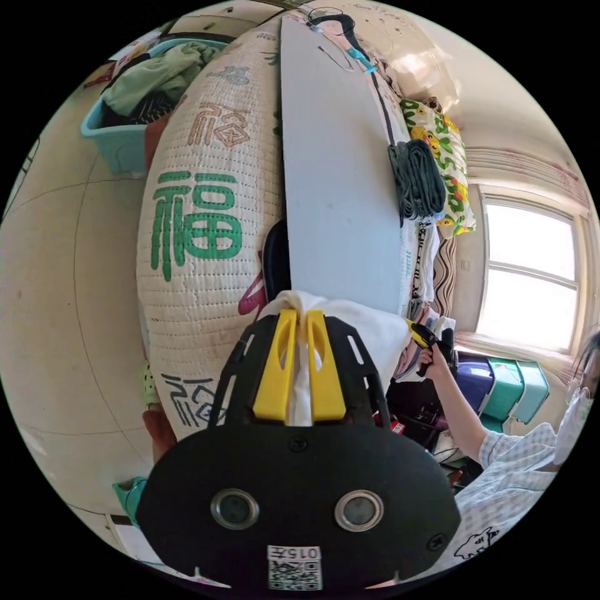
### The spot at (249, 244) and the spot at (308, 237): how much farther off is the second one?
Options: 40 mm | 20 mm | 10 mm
40 mm

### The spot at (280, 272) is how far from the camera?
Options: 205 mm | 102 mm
205 mm

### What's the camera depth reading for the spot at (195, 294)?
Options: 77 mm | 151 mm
151 mm

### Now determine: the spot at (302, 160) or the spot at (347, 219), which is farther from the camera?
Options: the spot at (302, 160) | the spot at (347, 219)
the spot at (347, 219)

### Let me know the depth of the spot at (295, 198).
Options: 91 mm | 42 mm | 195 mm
195 mm

